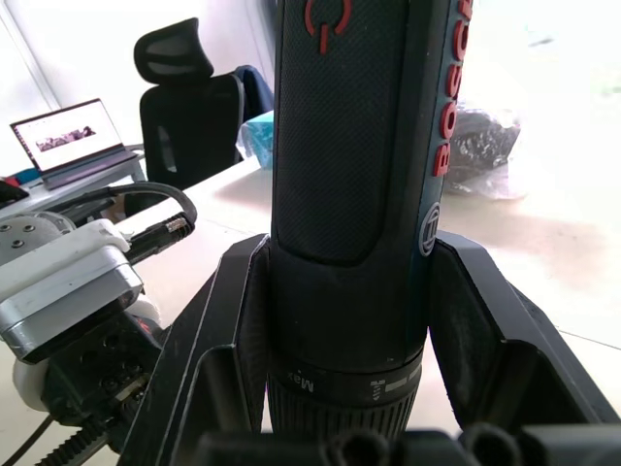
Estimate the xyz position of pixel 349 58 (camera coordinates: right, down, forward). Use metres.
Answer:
(0.007, -0.028, 0.061)

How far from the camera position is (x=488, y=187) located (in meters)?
0.395

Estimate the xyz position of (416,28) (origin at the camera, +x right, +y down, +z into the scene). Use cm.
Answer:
(1.7, -3.2, 5.9)

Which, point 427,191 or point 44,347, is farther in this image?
point 44,347

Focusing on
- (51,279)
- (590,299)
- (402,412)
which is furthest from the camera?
(590,299)

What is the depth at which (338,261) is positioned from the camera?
0.072 meters

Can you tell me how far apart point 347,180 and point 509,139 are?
386mm

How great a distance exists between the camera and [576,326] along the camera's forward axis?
9.19 inches

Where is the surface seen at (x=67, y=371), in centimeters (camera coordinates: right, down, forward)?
(-9.1, 5.3, 13.9)

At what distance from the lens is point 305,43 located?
64 millimetres

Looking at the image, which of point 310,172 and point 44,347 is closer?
point 310,172

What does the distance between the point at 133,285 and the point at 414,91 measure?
10.2 centimetres

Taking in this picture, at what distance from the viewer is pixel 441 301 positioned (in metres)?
0.077

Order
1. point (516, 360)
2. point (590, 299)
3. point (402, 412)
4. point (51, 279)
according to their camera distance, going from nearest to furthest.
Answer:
point (516, 360) → point (402, 412) → point (51, 279) → point (590, 299)

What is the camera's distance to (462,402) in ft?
0.222

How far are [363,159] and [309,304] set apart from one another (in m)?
0.031

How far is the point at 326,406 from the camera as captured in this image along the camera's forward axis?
0.082 m

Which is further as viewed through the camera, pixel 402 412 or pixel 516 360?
pixel 402 412

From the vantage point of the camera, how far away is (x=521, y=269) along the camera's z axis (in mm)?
292

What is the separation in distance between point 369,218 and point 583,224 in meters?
0.336

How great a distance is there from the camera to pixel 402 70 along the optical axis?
0.198 feet

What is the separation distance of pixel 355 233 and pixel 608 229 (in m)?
0.335

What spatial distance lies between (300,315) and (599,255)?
30.1cm
